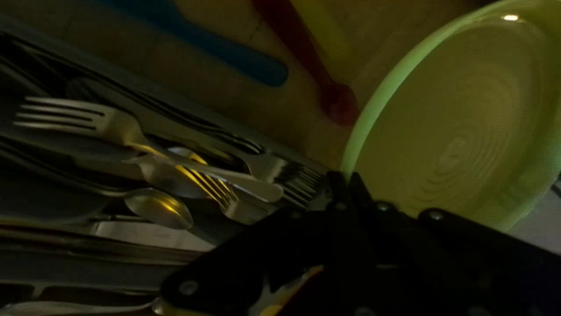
Depth estimate for point (325, 93), please. Give it in metres.
0.284 metres
Can you tell me whether point (548, 110) or point (483, 209) is closer to the camera?
point (548, 110)
Estimate the camera's range to point (15, 188). Give it in metres.
0.224 metres
Can you tell how far point (2, 227) is from the camera? Give it in metres.
0.241 metres
Depth check: which is nearer the camera, point (339, 105) or point (216, 43)?
point (216, 43)
Next, the distance between point (325, 93) and point (548, 110). Give it in metres.
0.156 metres
